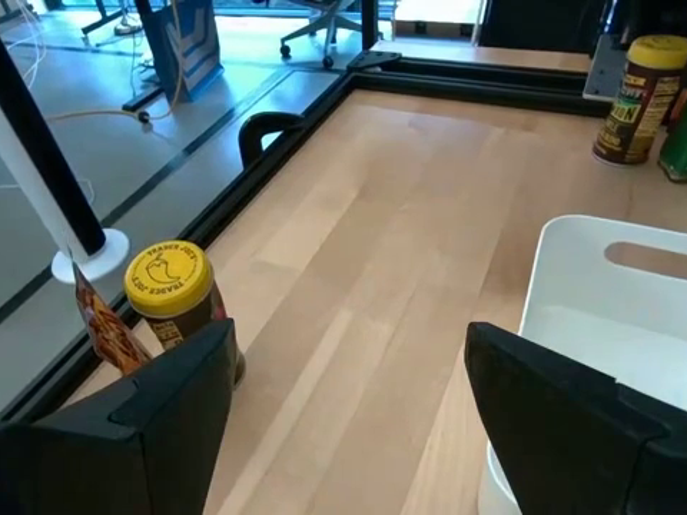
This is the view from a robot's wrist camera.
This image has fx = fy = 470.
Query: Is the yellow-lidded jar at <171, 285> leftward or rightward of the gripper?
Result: left
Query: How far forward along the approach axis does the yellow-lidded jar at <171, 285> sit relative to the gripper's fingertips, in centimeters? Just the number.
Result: 13.8
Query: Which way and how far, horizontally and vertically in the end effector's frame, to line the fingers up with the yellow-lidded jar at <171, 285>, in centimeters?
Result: left by 8.0, down by 4.3
